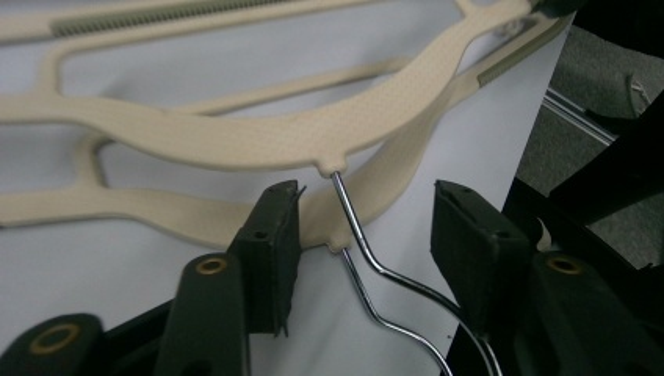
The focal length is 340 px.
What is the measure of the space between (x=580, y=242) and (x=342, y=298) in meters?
0.333

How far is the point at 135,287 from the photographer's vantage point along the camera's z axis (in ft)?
0.360

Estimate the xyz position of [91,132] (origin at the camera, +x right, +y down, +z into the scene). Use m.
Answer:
(-0.089, -0.021, 0.125)

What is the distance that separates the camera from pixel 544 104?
104.3cm

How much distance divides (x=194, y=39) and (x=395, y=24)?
0.330 feet

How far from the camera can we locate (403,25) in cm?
17.9

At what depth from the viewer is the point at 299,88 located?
150 millimetres

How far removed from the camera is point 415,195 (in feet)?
0.468

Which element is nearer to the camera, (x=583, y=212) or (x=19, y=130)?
(x=19, y=130)

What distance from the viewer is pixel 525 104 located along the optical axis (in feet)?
0.578

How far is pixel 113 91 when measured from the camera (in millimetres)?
133

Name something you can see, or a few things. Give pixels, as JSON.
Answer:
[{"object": "wire hooks", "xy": [368, 251]}]

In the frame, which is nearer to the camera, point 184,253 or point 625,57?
point 184,253

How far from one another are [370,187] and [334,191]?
0.015 m

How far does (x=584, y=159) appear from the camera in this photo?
99.7cm

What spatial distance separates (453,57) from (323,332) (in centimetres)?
10.6

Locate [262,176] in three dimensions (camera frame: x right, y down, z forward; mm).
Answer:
(-26, -4, 128)

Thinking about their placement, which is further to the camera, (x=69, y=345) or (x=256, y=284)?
(x=256, y=284)
